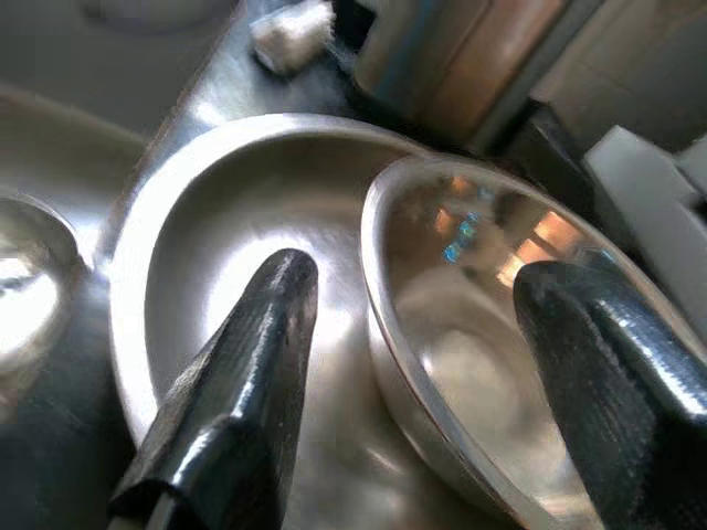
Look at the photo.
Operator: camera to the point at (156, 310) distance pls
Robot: 11.1 centimeters
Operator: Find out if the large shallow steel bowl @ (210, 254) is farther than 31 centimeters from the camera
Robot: No
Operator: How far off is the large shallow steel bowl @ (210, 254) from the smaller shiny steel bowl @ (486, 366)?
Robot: 11.0 centimeters
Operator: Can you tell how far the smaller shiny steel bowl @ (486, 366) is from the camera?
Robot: 17.0 centimeters
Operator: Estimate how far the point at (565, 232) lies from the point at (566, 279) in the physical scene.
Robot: 11.4 centimeters
